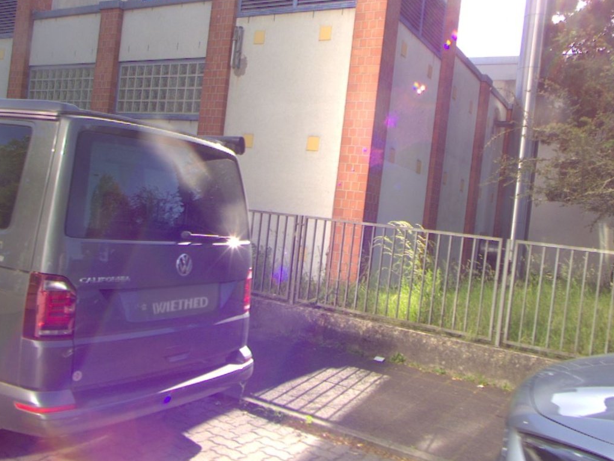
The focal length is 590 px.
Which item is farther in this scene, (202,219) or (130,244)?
(202,219)

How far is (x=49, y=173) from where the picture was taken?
116 inches

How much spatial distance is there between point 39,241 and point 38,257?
9 cm

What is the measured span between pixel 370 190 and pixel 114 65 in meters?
5.84

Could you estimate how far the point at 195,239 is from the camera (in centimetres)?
361

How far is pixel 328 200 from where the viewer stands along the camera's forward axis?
8.82 m

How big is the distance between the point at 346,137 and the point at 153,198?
18.0 feet

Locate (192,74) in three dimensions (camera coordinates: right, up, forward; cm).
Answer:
(-201, 263, 1042)

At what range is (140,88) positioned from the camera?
11.0 metres

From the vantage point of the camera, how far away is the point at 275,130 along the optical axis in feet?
30.7

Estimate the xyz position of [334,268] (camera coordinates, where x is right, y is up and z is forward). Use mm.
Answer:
(390, -517, 8382)

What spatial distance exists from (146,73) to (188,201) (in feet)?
26.7

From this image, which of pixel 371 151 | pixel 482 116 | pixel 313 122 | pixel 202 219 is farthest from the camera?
pixel 482 116

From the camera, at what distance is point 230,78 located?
9.82 meters

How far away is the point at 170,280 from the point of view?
11.2 ft

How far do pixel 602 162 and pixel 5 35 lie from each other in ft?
40.5

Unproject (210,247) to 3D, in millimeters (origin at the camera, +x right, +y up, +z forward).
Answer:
(-604, -101, 3720)

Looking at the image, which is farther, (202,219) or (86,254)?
(202,219)

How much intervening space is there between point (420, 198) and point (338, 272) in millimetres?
2760

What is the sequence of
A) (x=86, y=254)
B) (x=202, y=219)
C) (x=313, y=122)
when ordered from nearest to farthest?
(x=86, y=254) < (x=202, y=219) < (x=313, y=122)

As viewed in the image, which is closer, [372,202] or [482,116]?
[372,202]

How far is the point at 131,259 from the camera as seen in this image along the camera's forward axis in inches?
125

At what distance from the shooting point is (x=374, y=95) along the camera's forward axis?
839 centimetres
